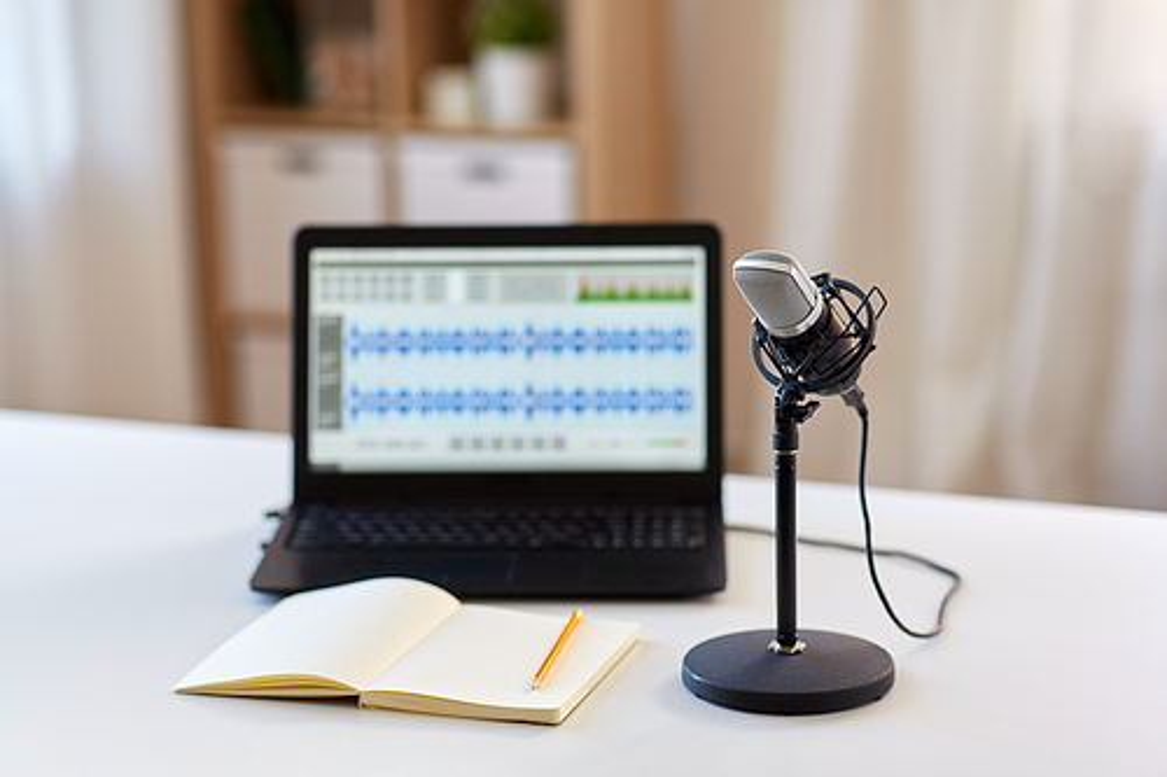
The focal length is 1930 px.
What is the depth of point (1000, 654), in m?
1.362
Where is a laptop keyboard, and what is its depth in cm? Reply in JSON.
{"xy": [495, 528], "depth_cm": 159.6}
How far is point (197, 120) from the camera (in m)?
3.573
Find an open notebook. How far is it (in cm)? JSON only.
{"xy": [414, 654], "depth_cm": 136.0}
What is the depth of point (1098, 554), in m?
1.561
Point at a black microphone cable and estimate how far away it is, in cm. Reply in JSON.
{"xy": [869, 542], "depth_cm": 140.5}
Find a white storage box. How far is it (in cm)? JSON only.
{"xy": [486, 180], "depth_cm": 325.1}
